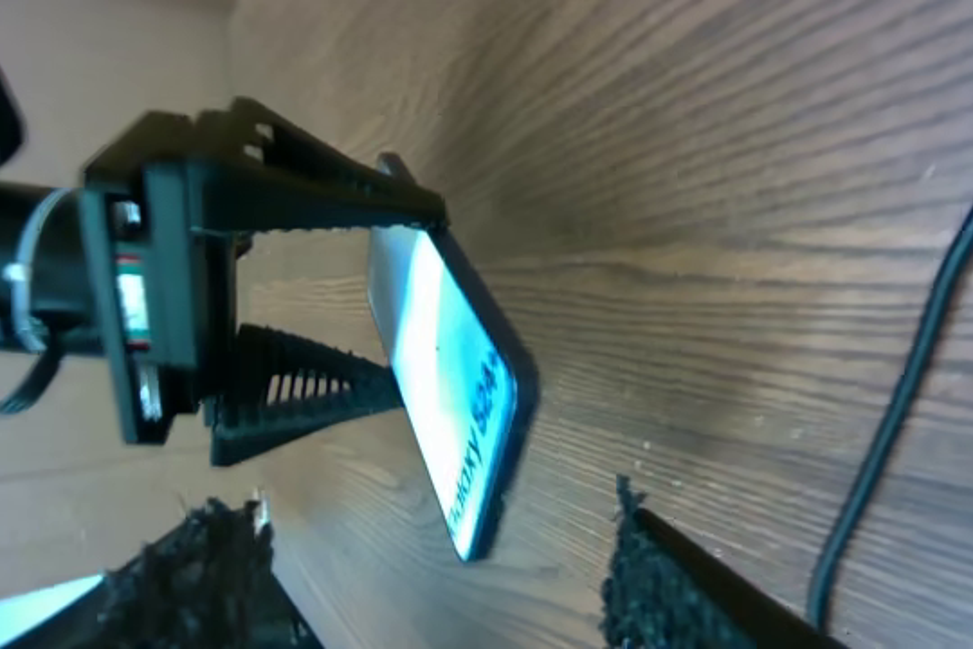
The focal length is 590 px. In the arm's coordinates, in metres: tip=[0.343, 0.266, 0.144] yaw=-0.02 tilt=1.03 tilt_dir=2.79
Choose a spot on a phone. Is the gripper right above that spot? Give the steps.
Phone: at (462, 361)
Where the gripper would land: (867, 398)
Offset right in the picture ≈ -0.056 m
Offset up in the picture ≈ 0.013 m
Picture right, in the arm's axes = (cos(yaw), sin(yaw)) = (cos(-0.02), sin(-0.02)) = (1.000, -0.020)
Picture up, in the arm's axes = (-sin(yaw), cos(yaw)) = (0.020, 1.000)
Move = offset right * picture right + offset up * picture up = -0.056 * (1.000, -0.020) + 0.013 * (0.020, 1.000) = (-0.056, 0.014) m
Goal = tip + move = (0.343, 0.266) + (-0.056, 0.014) = (0.287, 0.280) m
Length of the move = sqrt((-0.056)^2 + 0.014^2) = 0.058 m
Lined up (within 0.02 m)? 0.058 >= 0.02, so no
